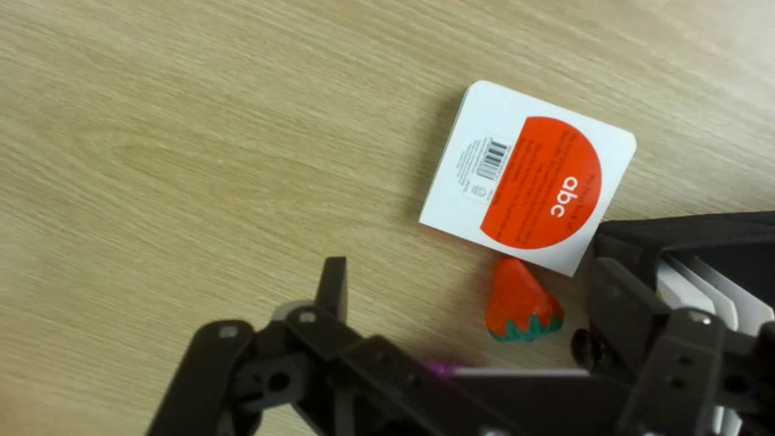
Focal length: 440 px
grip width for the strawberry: 4.2 centimeters
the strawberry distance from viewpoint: 25.1 centimeters
